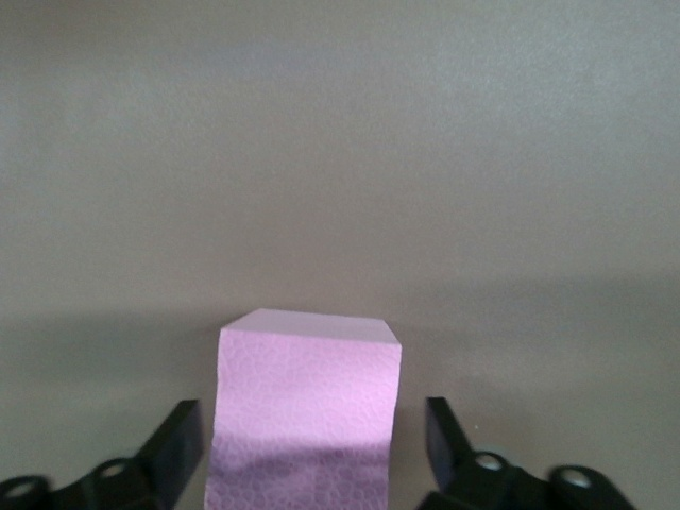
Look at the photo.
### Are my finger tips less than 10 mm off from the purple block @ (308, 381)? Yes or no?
no

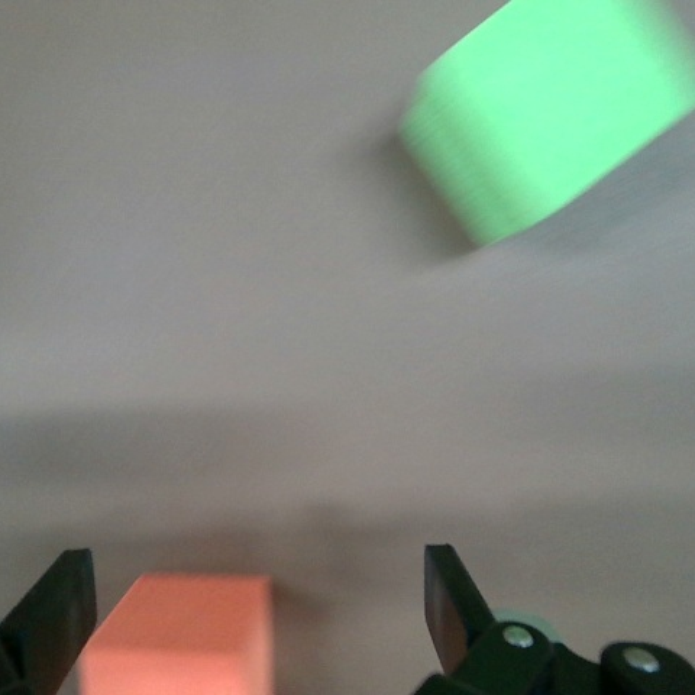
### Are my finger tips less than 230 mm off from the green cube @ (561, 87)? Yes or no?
yes

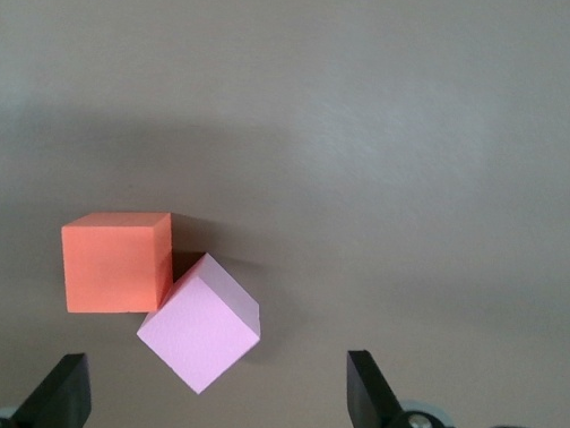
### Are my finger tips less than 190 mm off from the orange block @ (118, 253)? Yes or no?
yes

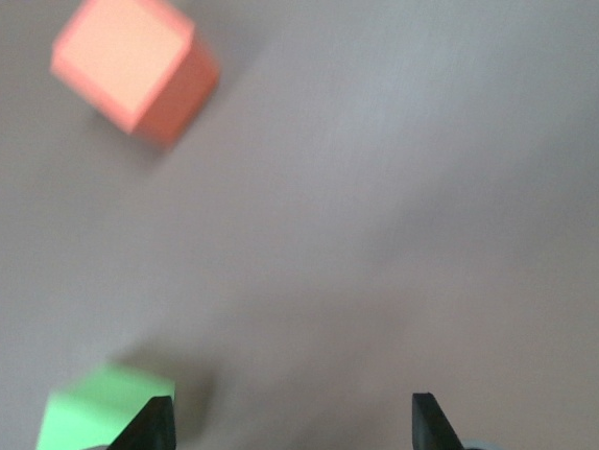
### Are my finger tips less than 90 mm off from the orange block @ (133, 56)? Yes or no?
no

